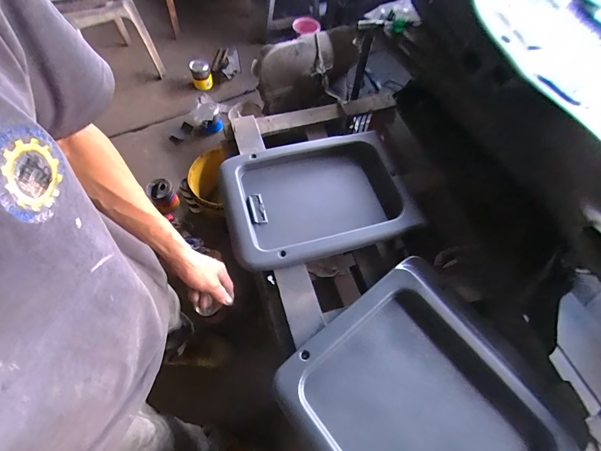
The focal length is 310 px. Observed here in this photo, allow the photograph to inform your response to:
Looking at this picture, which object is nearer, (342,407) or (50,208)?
(50,208)

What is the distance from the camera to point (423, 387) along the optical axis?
0.54 meters

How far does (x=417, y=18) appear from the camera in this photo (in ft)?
2.71

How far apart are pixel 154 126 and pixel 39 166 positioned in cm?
152.9

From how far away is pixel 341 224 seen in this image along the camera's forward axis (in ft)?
2.20

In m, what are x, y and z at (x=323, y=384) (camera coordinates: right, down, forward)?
(0.039, 0.266, 0.525)

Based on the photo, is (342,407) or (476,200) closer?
(342,407)

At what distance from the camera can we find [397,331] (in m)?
0.59

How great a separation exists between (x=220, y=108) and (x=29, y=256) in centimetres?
155.1

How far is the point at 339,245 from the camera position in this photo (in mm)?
630

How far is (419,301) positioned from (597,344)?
2.614 feet

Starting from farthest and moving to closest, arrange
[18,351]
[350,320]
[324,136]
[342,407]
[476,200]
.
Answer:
[324,136]
[476,200]
[350,320]
[342,407]
[18,351]

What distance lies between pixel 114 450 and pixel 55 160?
428 mm

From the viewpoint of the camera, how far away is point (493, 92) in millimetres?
696

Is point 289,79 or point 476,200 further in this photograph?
point 289,79

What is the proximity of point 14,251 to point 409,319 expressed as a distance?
58.1cm

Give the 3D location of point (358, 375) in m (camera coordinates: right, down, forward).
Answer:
(0.102, 0.260, 0.542)

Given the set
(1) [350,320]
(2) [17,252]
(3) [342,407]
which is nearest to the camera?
(2) [17,252]

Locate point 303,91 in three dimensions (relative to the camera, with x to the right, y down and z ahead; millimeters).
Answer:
(8, -410, 954)

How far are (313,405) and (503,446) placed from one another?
12.19 inches

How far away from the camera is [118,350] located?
34.0 centimetres

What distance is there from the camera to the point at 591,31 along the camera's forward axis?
787 mm

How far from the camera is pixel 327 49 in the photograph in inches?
38.68
